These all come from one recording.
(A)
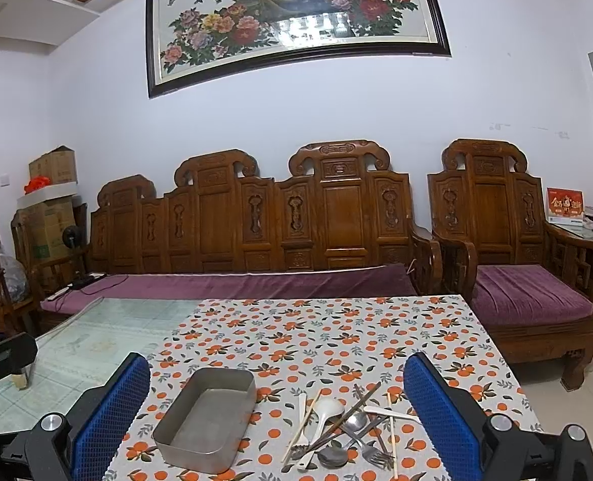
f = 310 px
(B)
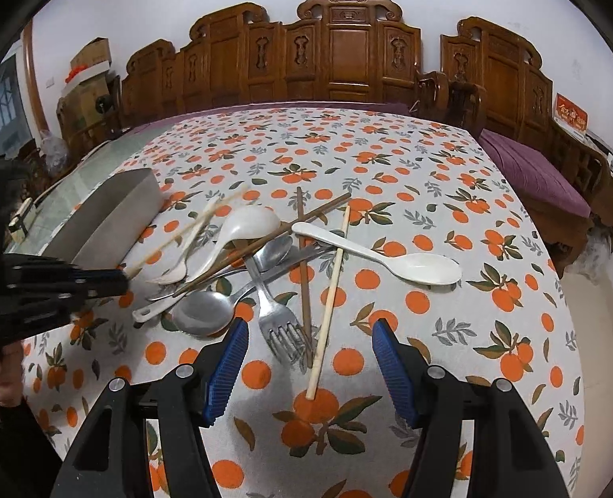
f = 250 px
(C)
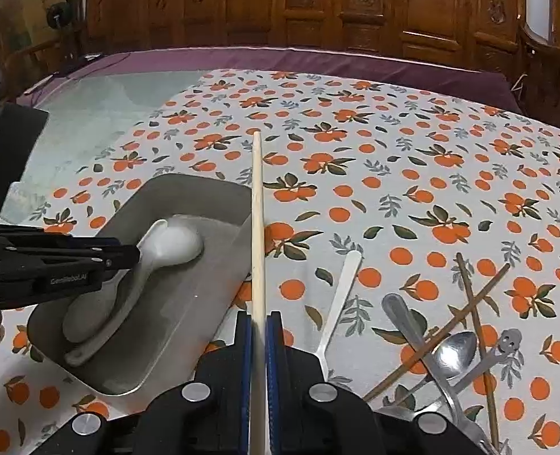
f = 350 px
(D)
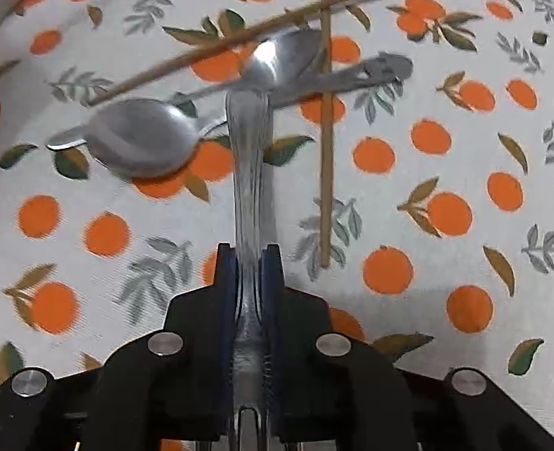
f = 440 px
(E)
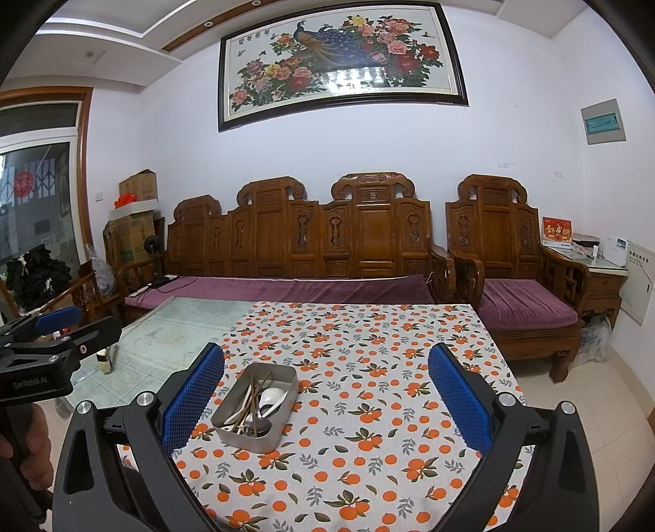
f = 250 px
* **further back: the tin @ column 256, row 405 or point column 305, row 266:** Point column 305, row 266.
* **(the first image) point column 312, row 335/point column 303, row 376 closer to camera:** Point column 303, row 376.
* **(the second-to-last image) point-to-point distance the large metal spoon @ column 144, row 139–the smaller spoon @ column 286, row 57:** 79 millimetres.
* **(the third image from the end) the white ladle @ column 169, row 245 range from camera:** 303 millimetres.
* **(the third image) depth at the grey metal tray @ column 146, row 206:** 334 millimetres.
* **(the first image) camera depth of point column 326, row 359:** 641 millimetres.
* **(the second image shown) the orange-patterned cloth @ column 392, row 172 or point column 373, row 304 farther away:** The orange-patterned cloth @ column 392, row 172.
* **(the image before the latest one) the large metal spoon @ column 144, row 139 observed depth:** 180 millimetres.
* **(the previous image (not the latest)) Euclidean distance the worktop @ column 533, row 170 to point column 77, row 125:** 230 millimetres.
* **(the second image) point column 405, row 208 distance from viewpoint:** 260 millimetres.
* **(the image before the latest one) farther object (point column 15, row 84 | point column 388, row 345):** Point column 15, row 84.
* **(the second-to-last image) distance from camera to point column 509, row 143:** 201 millimetres.
